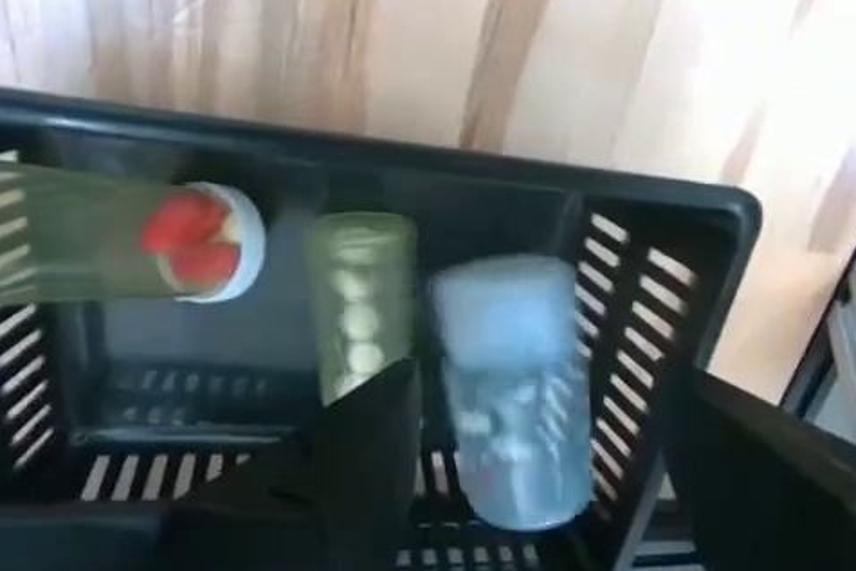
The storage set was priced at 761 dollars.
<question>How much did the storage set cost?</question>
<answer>The storage set cost 761 dollars.</answer>
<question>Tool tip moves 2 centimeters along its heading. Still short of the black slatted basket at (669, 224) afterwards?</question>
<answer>yes</answer>
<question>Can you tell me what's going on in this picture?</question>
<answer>A gripper with dark jaws is positioned over a dark plastic basket holding a few translucent containers, with a light wood-look surface behind it.</answer>
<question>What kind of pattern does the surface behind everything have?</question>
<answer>It has a wood-grain pattern with pale areas and brownish streaks.</answer>
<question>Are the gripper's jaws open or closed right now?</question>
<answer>The gripper is open, with a gap between its two dark jaws.</answer>
